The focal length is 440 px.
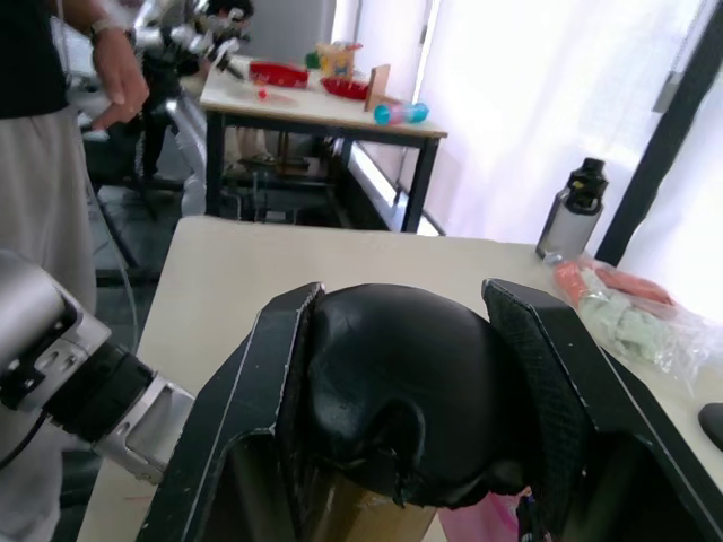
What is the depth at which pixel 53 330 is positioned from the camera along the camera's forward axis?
27.9cm

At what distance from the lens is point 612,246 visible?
0.959 metres

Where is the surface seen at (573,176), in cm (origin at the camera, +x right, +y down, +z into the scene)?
(37.7, -16.0, 78.0)

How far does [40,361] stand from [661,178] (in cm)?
103.8

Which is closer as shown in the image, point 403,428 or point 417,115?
point 403,428

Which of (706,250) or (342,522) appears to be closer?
(342,522)

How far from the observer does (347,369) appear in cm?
6.9

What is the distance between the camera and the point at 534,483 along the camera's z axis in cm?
6.9

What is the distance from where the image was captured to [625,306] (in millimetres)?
615

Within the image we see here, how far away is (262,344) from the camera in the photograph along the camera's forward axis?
71 millimetres

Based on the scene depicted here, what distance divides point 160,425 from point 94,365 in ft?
0.194

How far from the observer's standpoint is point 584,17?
1096 mm

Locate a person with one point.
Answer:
(55, 113)

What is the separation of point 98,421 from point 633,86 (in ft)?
3.747

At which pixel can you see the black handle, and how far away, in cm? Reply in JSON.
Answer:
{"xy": [406, 396], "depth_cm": 6.4}

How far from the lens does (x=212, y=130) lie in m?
1.355

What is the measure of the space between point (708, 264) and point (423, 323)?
37.37 inches

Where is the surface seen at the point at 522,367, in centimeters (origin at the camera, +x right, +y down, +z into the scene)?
(2.7, 1.7, 7.4)

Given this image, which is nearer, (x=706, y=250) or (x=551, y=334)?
(x=551, y=334)
